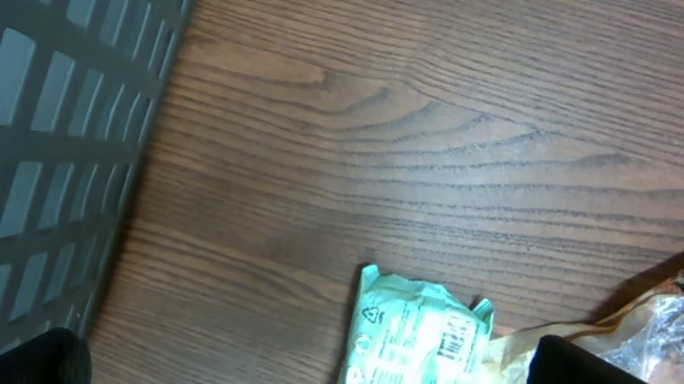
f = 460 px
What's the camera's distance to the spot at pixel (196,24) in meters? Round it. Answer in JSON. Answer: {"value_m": 0.28}
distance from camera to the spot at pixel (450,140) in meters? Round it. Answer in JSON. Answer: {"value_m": 0.28}
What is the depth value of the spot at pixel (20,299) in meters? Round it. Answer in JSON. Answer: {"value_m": 0.16}
